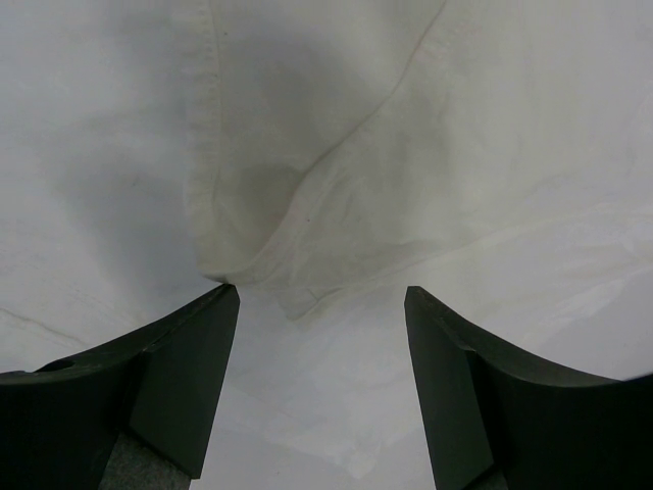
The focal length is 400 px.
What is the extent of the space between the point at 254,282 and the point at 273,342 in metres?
0.043

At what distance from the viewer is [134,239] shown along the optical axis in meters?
0.148

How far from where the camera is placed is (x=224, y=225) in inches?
6.12

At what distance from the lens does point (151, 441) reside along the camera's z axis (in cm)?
8.2

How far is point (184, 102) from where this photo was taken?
126mm

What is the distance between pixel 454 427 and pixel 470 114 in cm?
12.0

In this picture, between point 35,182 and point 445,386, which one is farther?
point 35,182

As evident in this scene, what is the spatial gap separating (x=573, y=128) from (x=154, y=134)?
176 mm

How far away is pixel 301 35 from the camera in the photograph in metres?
0.125

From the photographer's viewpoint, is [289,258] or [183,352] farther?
[289,258]

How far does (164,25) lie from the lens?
113mm

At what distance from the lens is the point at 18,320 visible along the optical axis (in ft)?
0.500

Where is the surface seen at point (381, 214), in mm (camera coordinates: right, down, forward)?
(20, -12, 176)

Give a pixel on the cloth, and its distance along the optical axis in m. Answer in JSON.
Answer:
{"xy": [255, 235], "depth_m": 0.162}

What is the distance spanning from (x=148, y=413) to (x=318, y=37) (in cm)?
11.5

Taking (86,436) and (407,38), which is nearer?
(86,436)

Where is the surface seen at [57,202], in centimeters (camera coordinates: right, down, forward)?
(-9.3, -1.3, 13.2)

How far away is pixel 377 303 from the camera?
20.9cm
